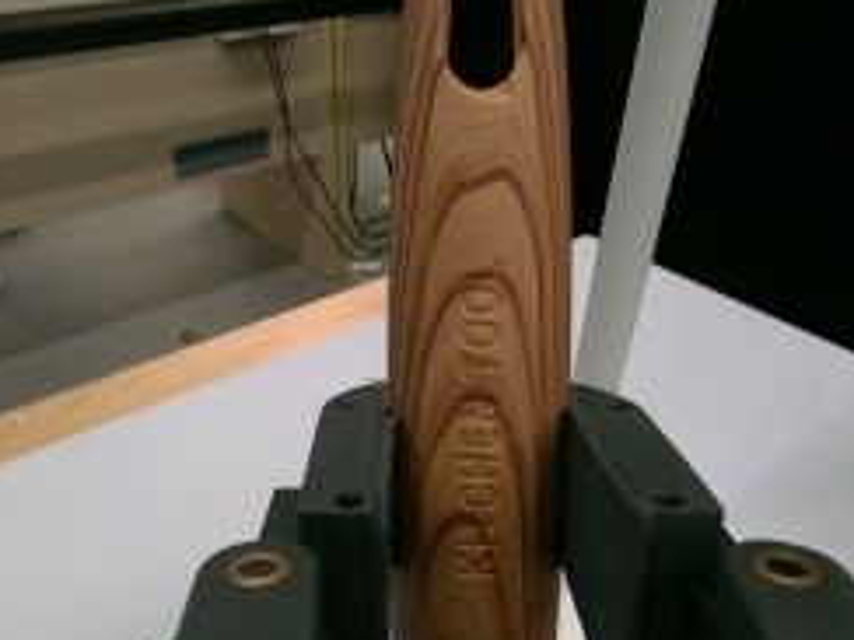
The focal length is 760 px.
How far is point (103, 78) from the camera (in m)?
1.33
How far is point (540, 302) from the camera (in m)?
0.09
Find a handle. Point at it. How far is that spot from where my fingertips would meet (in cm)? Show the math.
Where the fingertips would meet: pixel (464, 449), depth ≈ 11.2 cm
Handle: pixel (477, 442), depth ≈ 9.5 cm
Ahead = object depth − fingertip depth = 9.5 − 11.2 = -1.7 cm
Right of the fingertips ≈ 0.0 cm
Down from the fingertips ≈ -0.2 cm
Straight-line distance = √(ahead² + right² + down²) = √((-1.7)² + 0.0² + (-0.2)²) = 1.7 cm
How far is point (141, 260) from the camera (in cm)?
194.8
